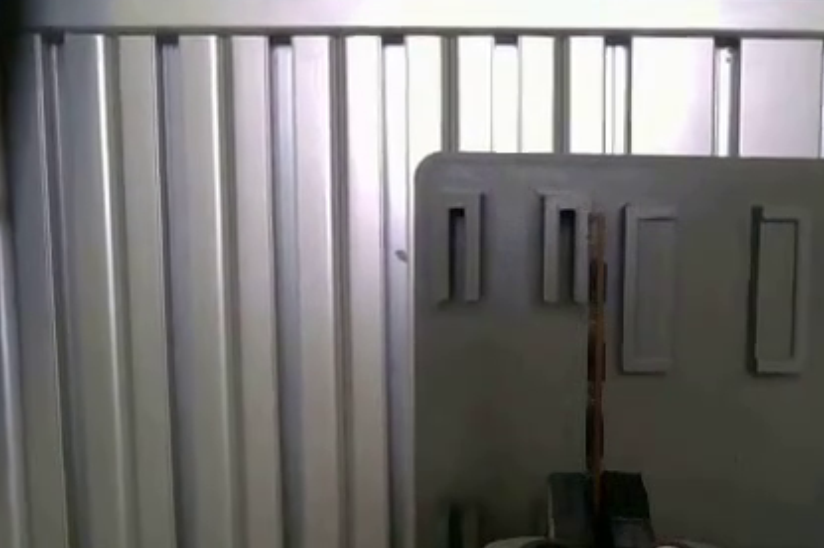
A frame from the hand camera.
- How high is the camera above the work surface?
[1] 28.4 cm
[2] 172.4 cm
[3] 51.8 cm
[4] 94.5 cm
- 1
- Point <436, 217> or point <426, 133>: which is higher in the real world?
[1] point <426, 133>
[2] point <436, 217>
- 2
